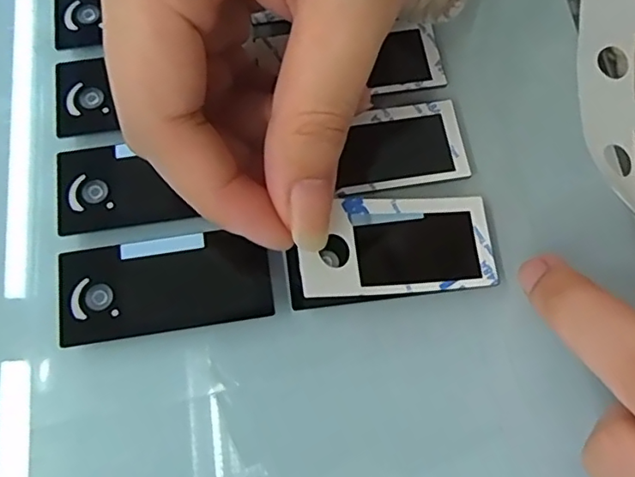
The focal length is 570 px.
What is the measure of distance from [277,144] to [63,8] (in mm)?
109

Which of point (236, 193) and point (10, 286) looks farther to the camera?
point (10, 286)

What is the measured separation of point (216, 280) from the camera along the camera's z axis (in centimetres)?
16.4

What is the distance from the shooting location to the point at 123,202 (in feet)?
0.560

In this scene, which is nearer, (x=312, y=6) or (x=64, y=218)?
(x=312, y=6)

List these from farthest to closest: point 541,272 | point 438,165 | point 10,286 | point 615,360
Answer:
1. point 10,286
2. point 438,165
3. point 541,272
4. point 615,360

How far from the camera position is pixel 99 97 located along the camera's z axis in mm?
182

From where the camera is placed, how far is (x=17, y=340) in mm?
1274

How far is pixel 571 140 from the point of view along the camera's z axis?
0.625 feet

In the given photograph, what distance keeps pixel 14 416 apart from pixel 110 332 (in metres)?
0.824

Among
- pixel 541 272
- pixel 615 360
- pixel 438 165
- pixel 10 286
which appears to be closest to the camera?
pixel 615 360

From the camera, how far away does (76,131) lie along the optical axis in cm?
17.8

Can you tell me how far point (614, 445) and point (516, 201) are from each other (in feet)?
0.270

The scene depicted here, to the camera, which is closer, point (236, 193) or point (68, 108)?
point (236, 193)

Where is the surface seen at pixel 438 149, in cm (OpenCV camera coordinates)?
(3.8, -2.8, 17.6)

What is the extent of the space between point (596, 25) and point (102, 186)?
0.150m

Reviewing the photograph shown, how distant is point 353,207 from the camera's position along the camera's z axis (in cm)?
15.8

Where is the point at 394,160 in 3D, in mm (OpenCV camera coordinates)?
(24, -24, 175)

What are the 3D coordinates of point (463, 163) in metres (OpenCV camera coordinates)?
(0.045, -0.023, 0.174)

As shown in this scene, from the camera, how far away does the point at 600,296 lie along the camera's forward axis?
133 millimetres

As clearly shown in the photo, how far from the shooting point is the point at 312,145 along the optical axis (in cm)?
13.6

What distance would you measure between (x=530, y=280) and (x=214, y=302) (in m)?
0.088
